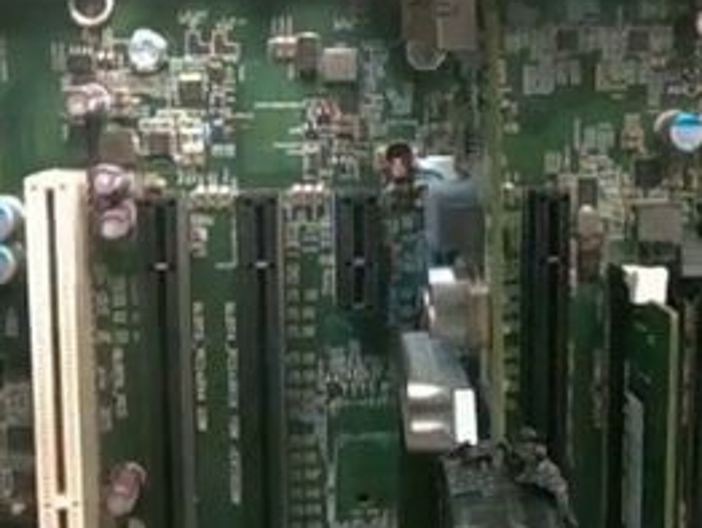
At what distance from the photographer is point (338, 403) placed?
0.778 ft

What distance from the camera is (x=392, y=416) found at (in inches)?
9.38

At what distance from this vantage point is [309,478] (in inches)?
9.46

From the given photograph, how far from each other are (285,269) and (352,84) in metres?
0.042

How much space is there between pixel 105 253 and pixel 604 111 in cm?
11.1

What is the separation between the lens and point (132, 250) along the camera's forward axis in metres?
0.228

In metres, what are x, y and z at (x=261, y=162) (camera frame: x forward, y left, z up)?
(0.228, 0.019, 0.022)

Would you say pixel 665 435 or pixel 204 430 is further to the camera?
pixel 204 430

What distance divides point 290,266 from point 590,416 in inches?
2.95

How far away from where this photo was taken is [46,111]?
225 mm

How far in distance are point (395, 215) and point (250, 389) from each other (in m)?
0.049

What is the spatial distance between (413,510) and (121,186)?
0.095 meters

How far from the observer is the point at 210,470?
0.783 feet

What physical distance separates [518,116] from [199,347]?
0.279 ft

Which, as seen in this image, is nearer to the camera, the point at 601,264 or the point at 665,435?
the point at 665,435

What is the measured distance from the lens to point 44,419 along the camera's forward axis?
225mm

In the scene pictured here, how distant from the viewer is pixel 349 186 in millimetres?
229

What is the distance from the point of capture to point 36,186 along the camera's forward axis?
8.44 inches

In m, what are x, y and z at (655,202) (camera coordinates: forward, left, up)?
(0.229, -0.067, 0.014)

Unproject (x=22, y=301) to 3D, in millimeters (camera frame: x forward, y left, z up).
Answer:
(230, 68, -7)

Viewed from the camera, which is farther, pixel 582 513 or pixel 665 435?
pixel 582 513
